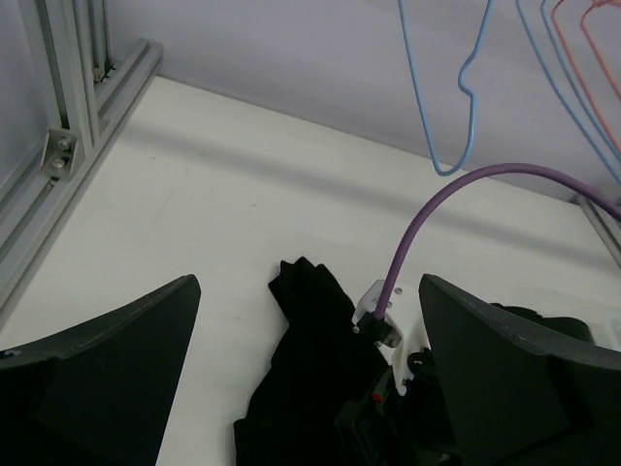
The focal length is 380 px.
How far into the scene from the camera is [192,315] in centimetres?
14.4

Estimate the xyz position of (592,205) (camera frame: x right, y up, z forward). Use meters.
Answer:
(0.661, 0.079, 0.888)

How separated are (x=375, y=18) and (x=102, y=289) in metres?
0.581

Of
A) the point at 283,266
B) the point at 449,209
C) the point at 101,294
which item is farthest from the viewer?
the point at 449,209

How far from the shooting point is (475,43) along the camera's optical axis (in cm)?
65.4

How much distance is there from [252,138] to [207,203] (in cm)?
17.9

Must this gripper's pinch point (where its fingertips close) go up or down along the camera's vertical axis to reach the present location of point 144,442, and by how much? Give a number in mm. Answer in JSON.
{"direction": "down", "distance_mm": 38}

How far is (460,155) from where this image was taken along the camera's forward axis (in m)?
0.842

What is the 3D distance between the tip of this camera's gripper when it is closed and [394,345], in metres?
0.151

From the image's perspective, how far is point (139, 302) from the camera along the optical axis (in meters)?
0.113

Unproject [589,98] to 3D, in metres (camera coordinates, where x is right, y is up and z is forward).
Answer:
(0.532, 0.270, 0.723)

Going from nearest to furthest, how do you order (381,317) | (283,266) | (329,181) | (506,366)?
(506,366) → (381,317) → (283,266) → (329,181)

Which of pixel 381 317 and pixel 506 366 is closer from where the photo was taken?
pixel 506 366

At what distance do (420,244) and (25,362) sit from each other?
0.606m

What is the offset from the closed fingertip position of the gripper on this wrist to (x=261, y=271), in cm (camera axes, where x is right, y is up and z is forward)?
(-6.4, -2.5, 34.2)

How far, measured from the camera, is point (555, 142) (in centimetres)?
81.3

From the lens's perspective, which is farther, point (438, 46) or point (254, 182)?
point (438, 46)

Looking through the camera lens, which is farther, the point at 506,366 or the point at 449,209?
the point at 449,209

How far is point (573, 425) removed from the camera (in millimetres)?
63

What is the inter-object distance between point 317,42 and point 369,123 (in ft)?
0.635

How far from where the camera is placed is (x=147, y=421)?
10.4 centimetres

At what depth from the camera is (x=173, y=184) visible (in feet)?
1.744

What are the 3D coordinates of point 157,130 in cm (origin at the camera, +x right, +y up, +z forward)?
(-24.1, 16.9, 59.0)

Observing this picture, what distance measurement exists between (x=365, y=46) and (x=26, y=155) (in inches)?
21.26

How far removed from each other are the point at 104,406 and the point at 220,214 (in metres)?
0.458

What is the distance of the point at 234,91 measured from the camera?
729 mm

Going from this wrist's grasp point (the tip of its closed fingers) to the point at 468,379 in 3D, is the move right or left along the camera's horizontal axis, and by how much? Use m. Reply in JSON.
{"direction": "right", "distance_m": 0.045}
